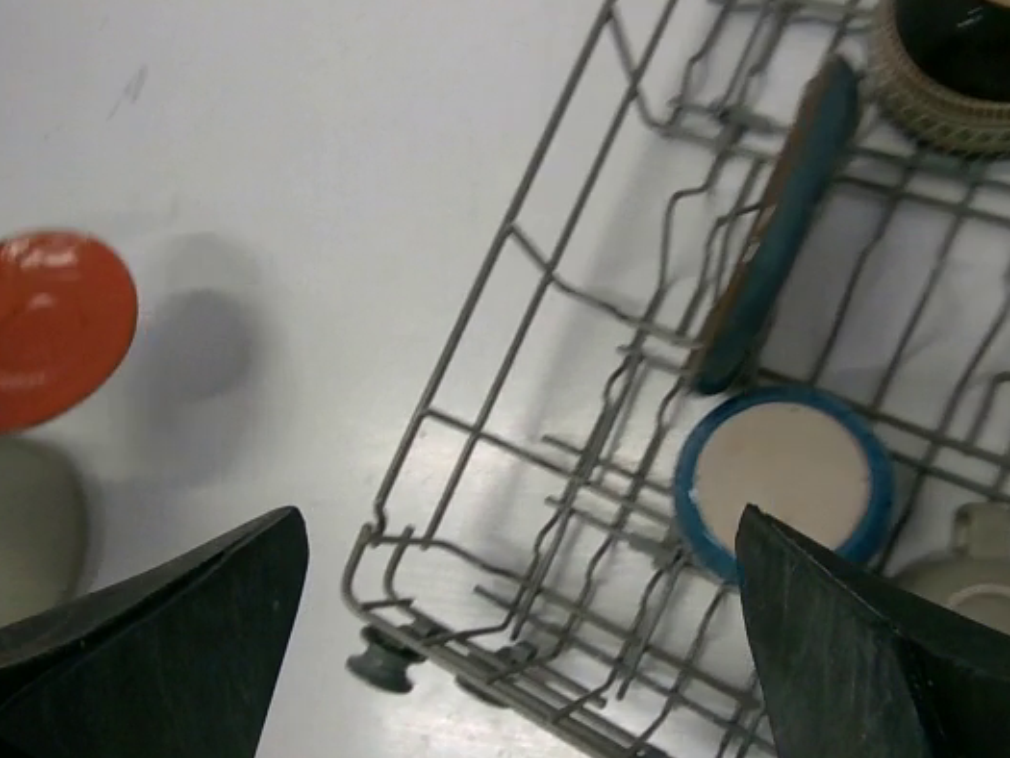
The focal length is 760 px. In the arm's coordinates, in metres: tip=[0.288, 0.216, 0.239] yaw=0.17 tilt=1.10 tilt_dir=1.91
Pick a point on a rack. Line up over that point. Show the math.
Rack: at (962, 299)
Spot straight below the gripper: (684, 560)
Offset right in the image: about 0.127 m
Offset up in the image: about 0.115 m
Image right, in the arm's axes = (cos(yaw), sin(yaw)) = (cos(0.17), sin(0.17)) = (0.986, 0.169)
Image up, in the arm's axes = (-sin(yaw), cos(yaw)) = (-0.169, 0.986)
Move = offset right * image right + offset up * image up = 0.127 * (0.986, 0.169) + 0.115 * (-0.169, 0.986) = (0.106, 0.135) m
Goal = tip + move = (0.288, 0.216) + (0.106, 0.135) = (0.394, 0.351) m
Length of the move = sqrt(0.106^2 + 0.135^2) = 0.172 m
Lined up before the move (within 0.02 m)? 0.172 >= 0.02, so no
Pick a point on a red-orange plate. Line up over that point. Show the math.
Red-orange plate: at (25, 328)
Spot straight below the gripper: (684, 560)
Offset right in the image: about -0.332 m
Offset up in the image: about 0.121 m
Image right, in the arm's axes = (cos(yaw), sin(yaw)) = (cos(0.17), sin(0.17)) = (0.986, 0.169)
Image up, in the arm's axes = (-sin(yaw), cos(yaw)) = (-0.169, 0.986)
Move = offset right * image right + offset up * image up = -0.332 * (0.986, 0.169) + 0.121 * (-0.169, 0.986) = (-0.348, 0.063) m
Goal = tip + move = (0.288, 0.216) + (-0.348, 0.063) = (-0.060, 0.279) m
Length of the move = sqrt((-0.348)^2 + 0.063^2) = 0.354 m
Lined up before the move (within 0.02 m)? 0.354 >= 0.02, so no
